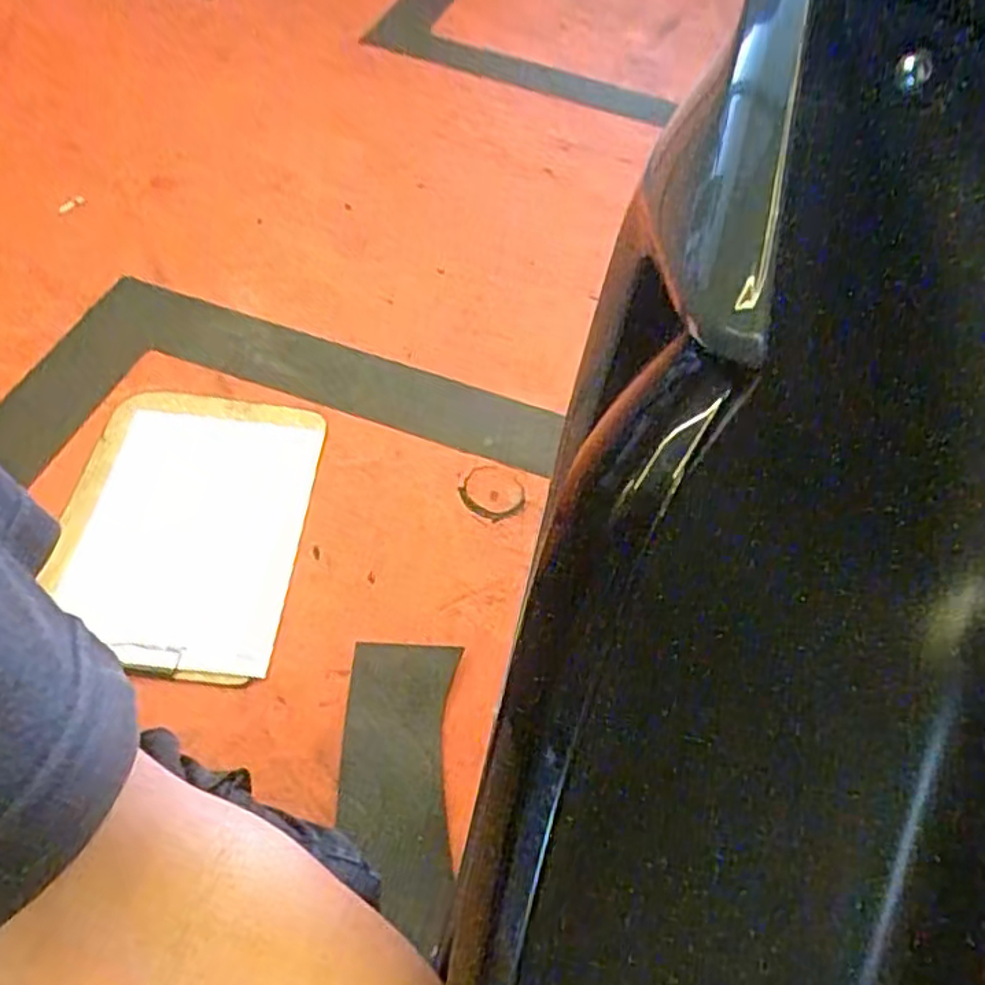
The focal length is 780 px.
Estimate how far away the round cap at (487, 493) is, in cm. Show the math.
Edges: (457, 492), (526, 492)
Real size ≈ 7.7 cm
Size in pixels = 526 − 457 = 69 px
Distance = focal length × real size / size in pixels = 780 × 7.7 / 69 = 87.0 cm
